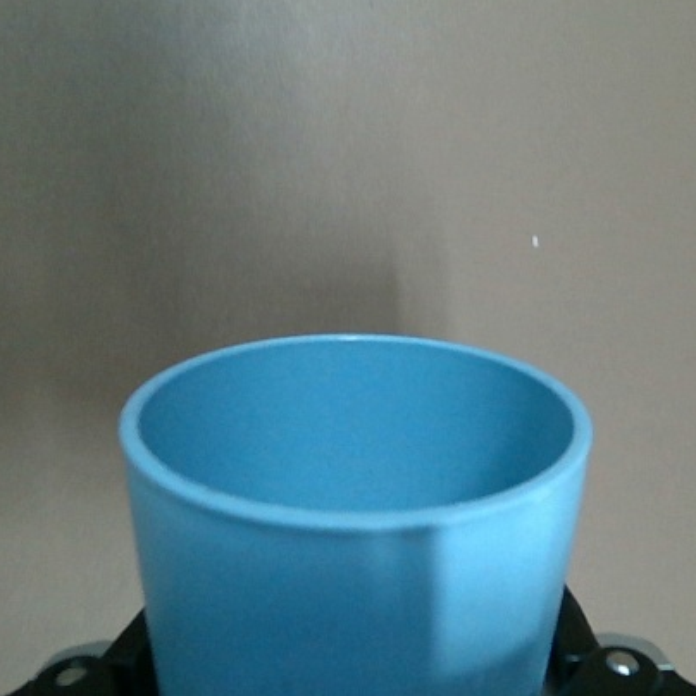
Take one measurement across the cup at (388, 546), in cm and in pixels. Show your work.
Physical size ≈ 6.9 cm
Opposite edges: (136, 546), (571, 546)
Apparent size = 571 - 136 = 435 px
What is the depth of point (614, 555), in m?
0.218
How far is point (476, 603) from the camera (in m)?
0.097
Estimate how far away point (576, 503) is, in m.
0.111
